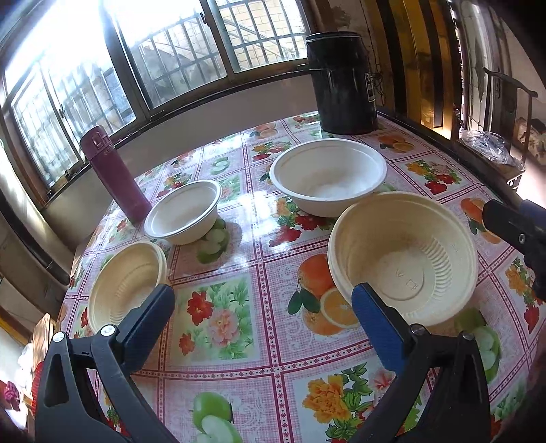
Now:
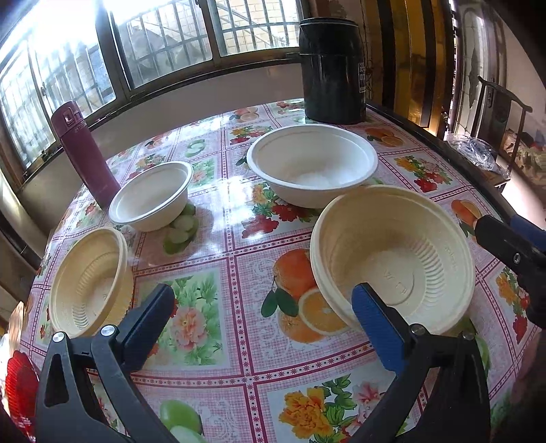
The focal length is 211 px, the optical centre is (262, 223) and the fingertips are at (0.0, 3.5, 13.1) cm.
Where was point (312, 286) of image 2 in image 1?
[332, 286]
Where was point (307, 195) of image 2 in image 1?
[325, 206]
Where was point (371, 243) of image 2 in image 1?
[383, 245]
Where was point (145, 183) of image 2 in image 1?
[176, 201]
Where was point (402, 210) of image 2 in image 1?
[411, 213]
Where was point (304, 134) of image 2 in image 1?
[320, 148]
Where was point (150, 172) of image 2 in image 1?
[180, 191]
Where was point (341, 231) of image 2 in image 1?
[356, 236]
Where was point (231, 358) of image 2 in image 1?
[261, 351]
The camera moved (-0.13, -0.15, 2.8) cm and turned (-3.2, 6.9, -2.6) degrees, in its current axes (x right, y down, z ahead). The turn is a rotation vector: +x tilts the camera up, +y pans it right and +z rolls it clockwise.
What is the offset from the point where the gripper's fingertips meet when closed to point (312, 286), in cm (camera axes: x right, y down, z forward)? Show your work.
Match in image 1: (332, 286)
Lens distortion: too large to triangulate
Depth by eye ≈ 17.4 cm
Right of the camera ≈ 4.4 cm
Down from the camera ≈ 5.5 cm
From the fingertips = (right, down, depth) - fingertips = (4.4, 5.5, 17.4) - (0.0, 3.5, 13.1) = (4.4, 2.0, 4.3) cm
Between the fingers? no
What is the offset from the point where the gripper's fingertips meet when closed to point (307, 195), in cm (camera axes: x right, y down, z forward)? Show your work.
Match in image 1: (325, 206)
Lens distortion: small
With the camera's turn undone = (325, 206) rotated by (3.2, -6.9, 2.6) degrees = (299, 197)
Parallax in x = 299 - 307 = -8 px, too small to triangulate
Depth by eye ≈ 19.2 cm
Right of the camera ≈ 4.3 cm
Down from the camera ≈ -2.6 cm
From the fingertips = (right, down, depth) - fingertips = (4.3, -2.6, 19.2) - (0.0, 3.5, 13.1) = (4.3, -6.1, 6.1) cm
Between the fingers? no
